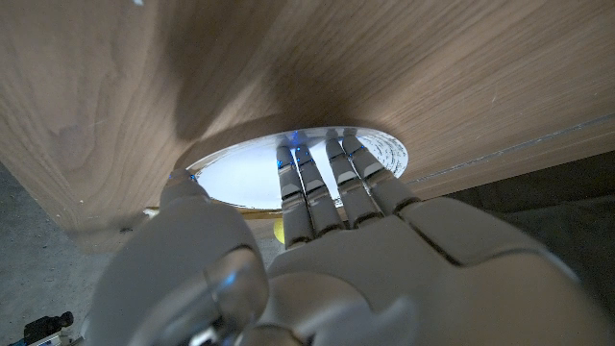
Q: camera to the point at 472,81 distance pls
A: Approx. 13.1 cm.
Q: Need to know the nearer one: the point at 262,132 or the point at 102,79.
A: The point at 102,79.
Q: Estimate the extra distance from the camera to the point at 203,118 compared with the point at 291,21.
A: Approx. 4.7 cm.
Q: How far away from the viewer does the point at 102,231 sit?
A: Approx. 36.9 cm.
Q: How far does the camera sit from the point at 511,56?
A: Approx. 11.7 cm.
